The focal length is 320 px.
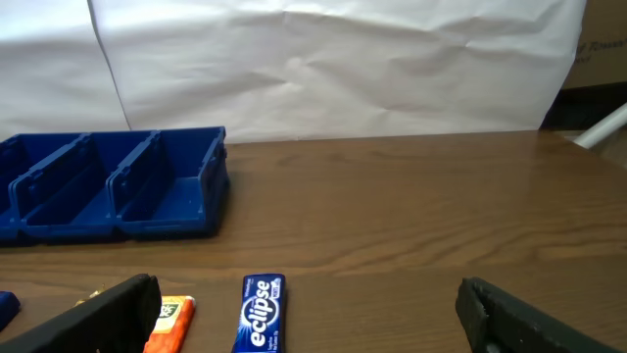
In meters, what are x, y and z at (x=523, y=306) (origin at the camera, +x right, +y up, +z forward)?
(0.051, -0.030, 0.076)

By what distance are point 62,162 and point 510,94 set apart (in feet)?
2.424

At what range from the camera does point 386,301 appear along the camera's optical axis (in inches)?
11.74

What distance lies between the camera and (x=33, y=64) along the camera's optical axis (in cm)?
51.9

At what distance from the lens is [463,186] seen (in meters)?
0.472

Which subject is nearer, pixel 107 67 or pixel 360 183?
pixel 360 183

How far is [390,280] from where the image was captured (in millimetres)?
320

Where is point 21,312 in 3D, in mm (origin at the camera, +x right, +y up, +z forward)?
(-269, -123, 295)

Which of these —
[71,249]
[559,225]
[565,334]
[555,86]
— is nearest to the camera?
[565,334]

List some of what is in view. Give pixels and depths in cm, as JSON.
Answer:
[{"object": "white sheet", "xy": [323, 69], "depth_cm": 56.1}, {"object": "blue pack", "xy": [260, 312], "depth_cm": 26.3}]

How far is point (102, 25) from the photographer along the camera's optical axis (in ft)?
1.626

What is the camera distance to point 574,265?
1.092 ft

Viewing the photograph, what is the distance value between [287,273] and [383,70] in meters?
0.407

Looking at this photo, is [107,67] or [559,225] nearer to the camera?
[559,225]

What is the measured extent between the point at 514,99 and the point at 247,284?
0.610m

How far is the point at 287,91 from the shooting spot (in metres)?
0.576

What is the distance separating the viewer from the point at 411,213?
419 millimetres

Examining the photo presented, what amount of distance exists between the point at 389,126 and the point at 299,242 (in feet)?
1.168
